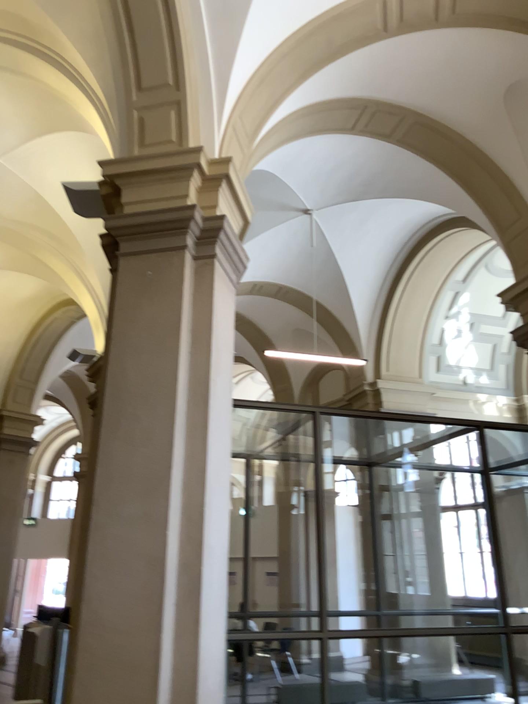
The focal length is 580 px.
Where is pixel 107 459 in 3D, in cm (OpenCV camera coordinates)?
(-107, 74, 395)

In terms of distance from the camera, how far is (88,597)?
143 inches

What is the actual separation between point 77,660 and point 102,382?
70.1 inches

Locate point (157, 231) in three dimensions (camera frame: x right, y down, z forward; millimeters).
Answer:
(-833, -916, 4484)

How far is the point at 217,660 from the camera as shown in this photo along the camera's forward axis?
366 cm

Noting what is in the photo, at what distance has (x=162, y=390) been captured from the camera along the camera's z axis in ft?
13.2

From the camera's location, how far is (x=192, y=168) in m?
4.62

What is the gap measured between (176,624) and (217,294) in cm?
236

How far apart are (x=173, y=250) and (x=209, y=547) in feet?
7.12

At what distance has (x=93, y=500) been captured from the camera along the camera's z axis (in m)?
3.86

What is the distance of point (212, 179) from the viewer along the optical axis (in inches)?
184

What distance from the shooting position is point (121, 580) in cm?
362

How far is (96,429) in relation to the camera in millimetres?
4070

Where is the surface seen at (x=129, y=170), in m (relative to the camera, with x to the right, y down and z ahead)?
(-1.08, -1.43, 4.64)

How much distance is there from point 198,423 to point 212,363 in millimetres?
483

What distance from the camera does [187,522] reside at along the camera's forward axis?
381cm
